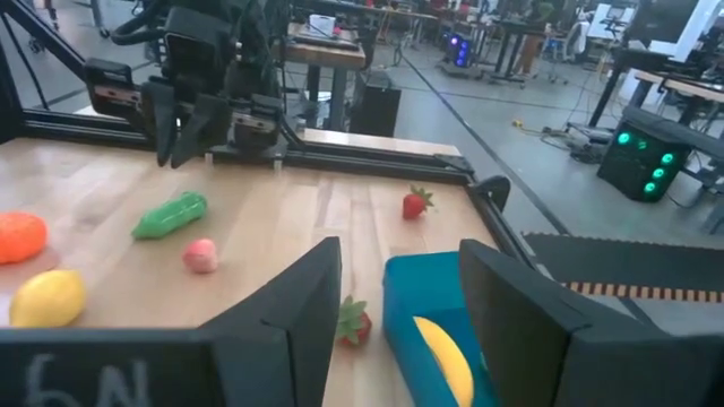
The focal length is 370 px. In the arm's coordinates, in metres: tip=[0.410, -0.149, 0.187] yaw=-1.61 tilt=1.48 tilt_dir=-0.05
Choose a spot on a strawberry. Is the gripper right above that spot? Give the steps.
Strawberry: at (353, 322)
Where the gripper would land: below the picture
Offset right in the picture ≈ 0.009 m
Offset up in the picture ≈ 0.145 m
Picture right, in the arm's axes = (cos(yaw), sin(yaw)) = (cos(-1.61), sin(-1.61)) = (-0.039, -0.999)
Picture up, in the arm's axes = (-sin(yaw), cos(yaw)) = (0.999, -0.039)
Move = offset right · picture right + offset up · picture up = 0.009 · (-0.039, -0.999) + 0.145 · (0.999, -0.039) = (0.145, -0.015) m
New position = tip + move = (0.410, -0.149) + (0.145, -0.015) = (0.555, -0.164) m
Length of the move = √(0.145² + (-0.015)²) = 0.146 m
Lined up (within 0.02 m)? 0.146 ≥ 0.02, so no
